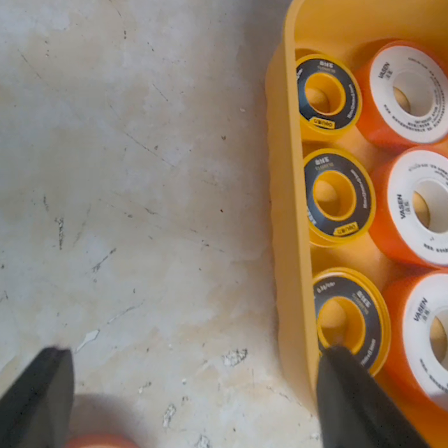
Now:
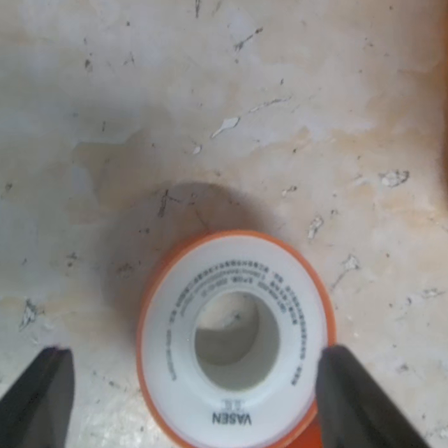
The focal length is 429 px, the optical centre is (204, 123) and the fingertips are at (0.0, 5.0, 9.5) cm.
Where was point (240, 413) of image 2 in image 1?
out of view
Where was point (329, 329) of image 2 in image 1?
out of view
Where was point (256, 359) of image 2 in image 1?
out of view
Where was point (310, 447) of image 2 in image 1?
out of view
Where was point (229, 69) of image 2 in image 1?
[88, 288]
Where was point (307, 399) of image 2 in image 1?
out of view
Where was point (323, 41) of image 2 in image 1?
[167, 249]
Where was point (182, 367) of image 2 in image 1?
out of view
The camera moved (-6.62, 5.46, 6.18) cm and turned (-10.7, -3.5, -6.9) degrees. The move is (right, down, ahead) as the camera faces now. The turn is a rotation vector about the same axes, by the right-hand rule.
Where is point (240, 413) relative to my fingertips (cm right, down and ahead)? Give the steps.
In image 1: out of view, so can't triangulate
Estimated depth ≈ 14.7 cm
Right of the camera ≈ 1.3 cm
Down from the camera ≈ 9.3 cm
From the fingertips = (right, down, depth) - fingertips = (1.3, 9.3, 14.7) - (0.0, 5.0, 9.5) = (1.3, 4.3, 5.2) cm
Between the fingers? no
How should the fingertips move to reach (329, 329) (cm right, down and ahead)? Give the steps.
In image 1: out of view, so can't triangulate
Estimated depth ≈ 15.6 cm
Right of the camera ≈ 4.6 cm
Down from the camera ≈ 7.0 cm
From the fingertips = (right, down, depth) - fingertips = (4.6, 7.0, 15.6) - (0.0, 5.0, 9.5) = (4.6, 2.0, 6.1) cm
Between the fingers? no
